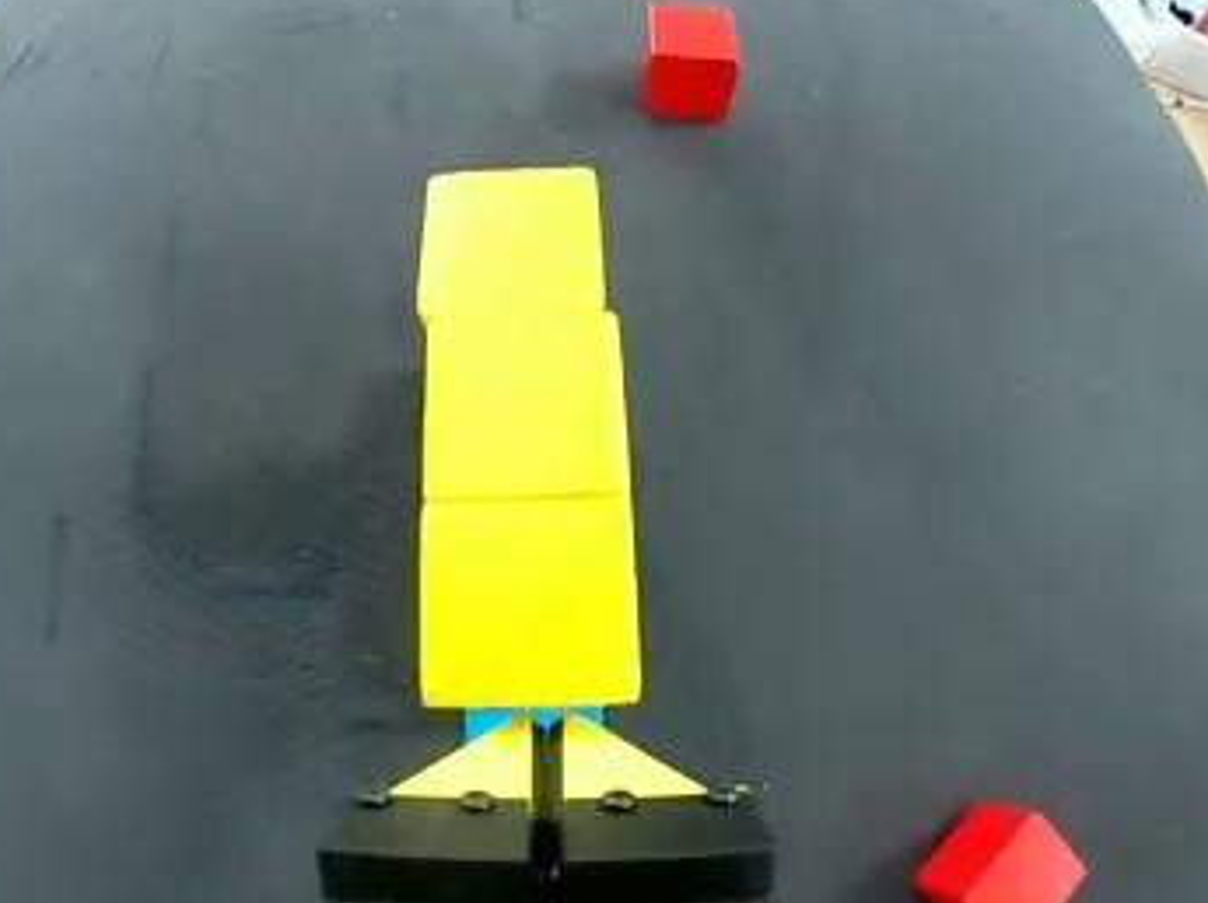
1. Set the gripper width for the yellow cube seen at (523, 582): how wide is it? Tell me briefly.
Around 1.2in across.
2. Is the red cube seen at (1006, 873) farther from the camera than the yellow cube seen at (523, 582), or is it the other way around? Tell me briefly.
The red cube, by depth.
